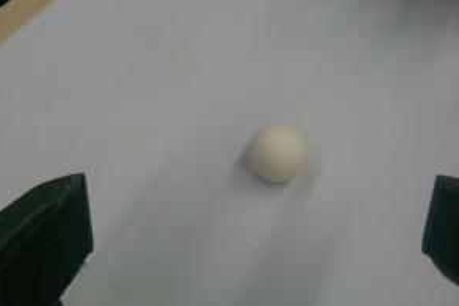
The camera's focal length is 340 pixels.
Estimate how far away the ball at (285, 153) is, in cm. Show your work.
Actual size ≈ 4.1 cm
Opposite edges: (246, 153), (309, 153)
Apparent size = 309 − 246 = 63 px
Depth = focal length × actual size / apparent size = 340 × 4.1 / 63 = 22.1 cm
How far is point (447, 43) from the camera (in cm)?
30.0
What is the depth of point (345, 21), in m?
0.329
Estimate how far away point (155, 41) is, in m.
0.340
